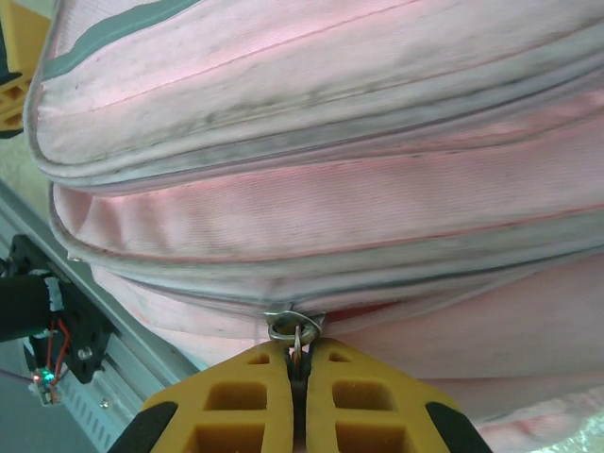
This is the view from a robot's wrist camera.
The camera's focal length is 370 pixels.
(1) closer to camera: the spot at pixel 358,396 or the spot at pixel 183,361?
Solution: spot at pixel 358,396
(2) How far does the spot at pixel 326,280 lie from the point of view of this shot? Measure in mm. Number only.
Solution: 94
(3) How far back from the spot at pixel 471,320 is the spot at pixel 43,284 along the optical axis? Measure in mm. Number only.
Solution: 283
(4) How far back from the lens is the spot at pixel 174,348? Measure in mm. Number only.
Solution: 303
